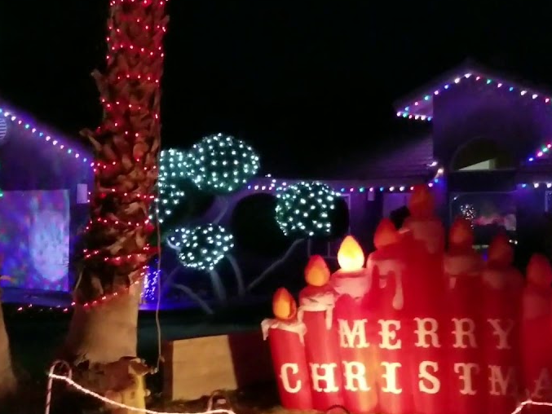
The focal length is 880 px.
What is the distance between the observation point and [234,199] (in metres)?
19.2

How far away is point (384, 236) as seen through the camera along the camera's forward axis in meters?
8.36

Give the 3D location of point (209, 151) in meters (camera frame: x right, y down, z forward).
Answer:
(-1.20, -1.00, 15.71)

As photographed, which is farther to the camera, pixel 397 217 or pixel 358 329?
pixel 397 217

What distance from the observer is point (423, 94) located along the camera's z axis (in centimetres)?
1923

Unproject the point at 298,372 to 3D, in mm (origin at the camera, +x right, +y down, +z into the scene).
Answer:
(209, 1598, 8588)

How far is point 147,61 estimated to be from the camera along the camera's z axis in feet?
28.7

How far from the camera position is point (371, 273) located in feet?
27.6

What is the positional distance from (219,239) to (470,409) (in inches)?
329

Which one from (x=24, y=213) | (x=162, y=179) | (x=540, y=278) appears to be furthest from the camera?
(x=24, y=213)

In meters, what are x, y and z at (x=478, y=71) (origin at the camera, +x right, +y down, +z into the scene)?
(4.16, -2.80, 18.41)

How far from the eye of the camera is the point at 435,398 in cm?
824

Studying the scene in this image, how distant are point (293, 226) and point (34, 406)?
878cm

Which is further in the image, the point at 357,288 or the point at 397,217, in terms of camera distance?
the point at 397,217

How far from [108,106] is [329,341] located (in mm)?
3172

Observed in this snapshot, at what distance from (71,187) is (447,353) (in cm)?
1249

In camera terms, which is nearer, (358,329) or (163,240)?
(358,329)

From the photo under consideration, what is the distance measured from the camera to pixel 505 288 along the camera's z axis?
8016 millimetres

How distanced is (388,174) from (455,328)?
12.5m

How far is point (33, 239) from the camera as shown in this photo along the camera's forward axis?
19488 mm

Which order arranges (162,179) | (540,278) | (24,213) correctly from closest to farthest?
(540,278), (162,179), (24,213)

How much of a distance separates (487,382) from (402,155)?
13.7 meters

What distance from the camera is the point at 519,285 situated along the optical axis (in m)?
8.02
